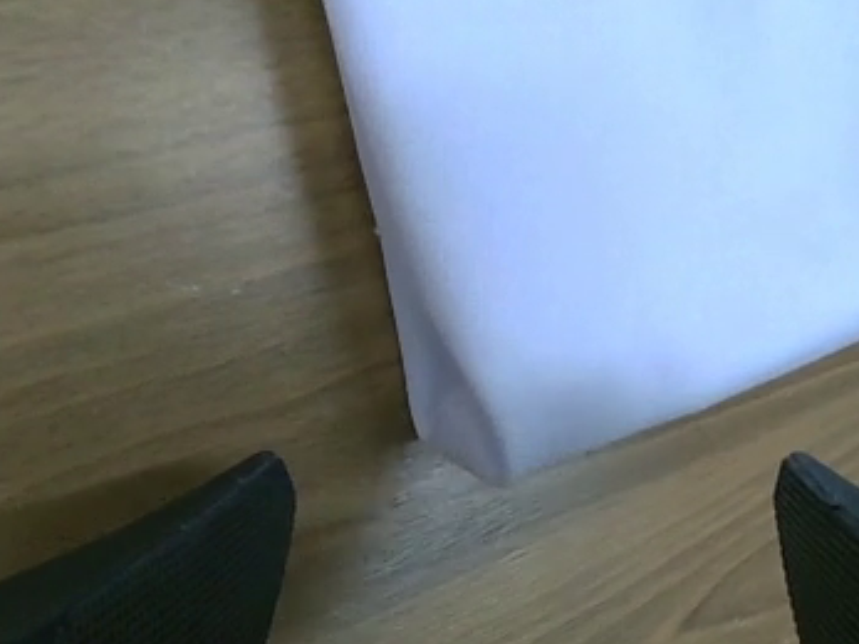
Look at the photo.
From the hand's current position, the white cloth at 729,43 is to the right.
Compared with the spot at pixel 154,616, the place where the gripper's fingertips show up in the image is higher.
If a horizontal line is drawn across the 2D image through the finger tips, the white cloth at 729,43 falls above it.
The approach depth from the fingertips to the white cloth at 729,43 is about 80 millimetres.
